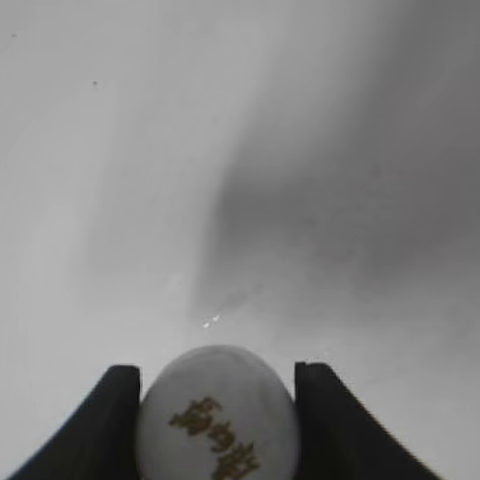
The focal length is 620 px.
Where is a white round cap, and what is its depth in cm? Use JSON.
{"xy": [215, 427], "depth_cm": 9.8}
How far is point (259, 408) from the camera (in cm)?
10.1
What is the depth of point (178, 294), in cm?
14.9
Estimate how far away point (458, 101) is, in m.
0.13
